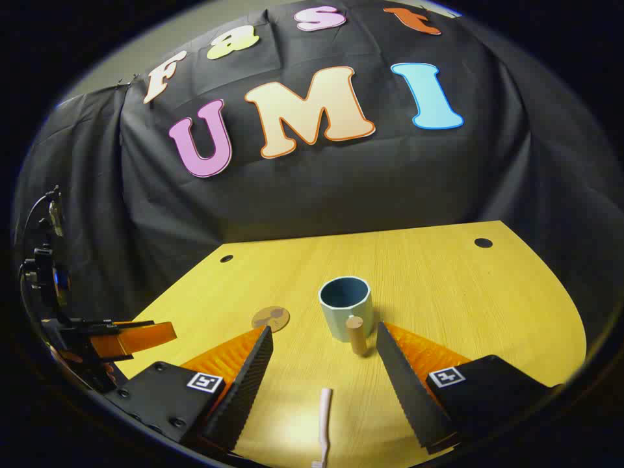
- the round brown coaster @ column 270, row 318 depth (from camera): 14.9 inches
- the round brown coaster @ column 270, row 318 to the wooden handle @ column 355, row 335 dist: 8.6 inches
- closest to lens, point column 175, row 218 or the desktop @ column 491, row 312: the desktop @ column 491, row 312
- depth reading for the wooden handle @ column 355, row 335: 8.4 inches
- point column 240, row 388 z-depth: 2.5 inches
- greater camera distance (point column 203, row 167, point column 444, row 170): point column 203, row 167
